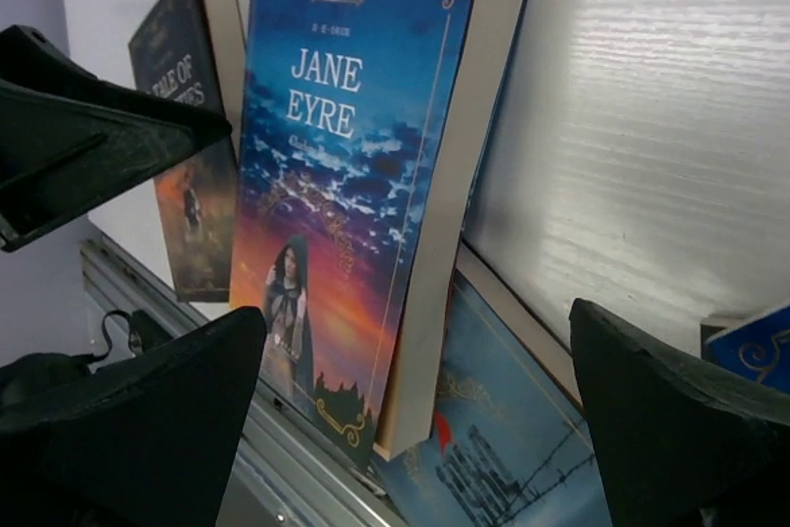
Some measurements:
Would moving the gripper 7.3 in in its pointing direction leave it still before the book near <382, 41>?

no

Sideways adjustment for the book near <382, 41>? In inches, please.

left by 0.5 in

